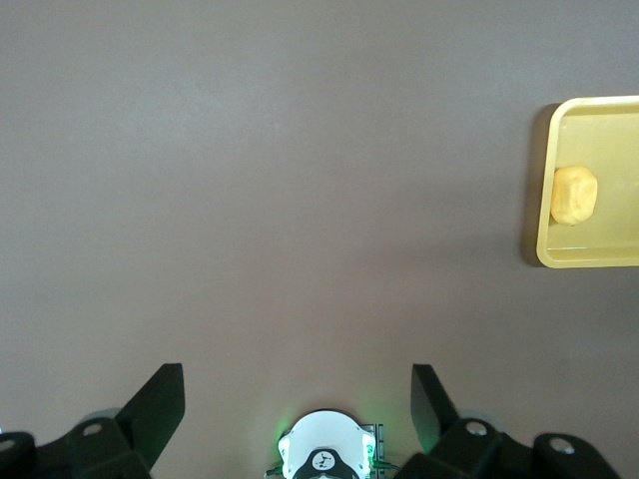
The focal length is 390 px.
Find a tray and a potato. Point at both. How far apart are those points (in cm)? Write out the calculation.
Tray: at (548, 254), depth ≈ 62.6 cm
Potato: at (574, 195), depth ≈ 57.6 cm
Difference in the image plane ≈ 9.2 cm
Depth difference = 62.6 - 57.6 = 5.0 cm
Straight-line distance = √(difference in the image plane² + depth difference²) = √(9.2² + 5.0²) = 10.5 cm
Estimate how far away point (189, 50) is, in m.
0.582
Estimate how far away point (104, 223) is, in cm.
65.5
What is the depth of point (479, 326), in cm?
67.5
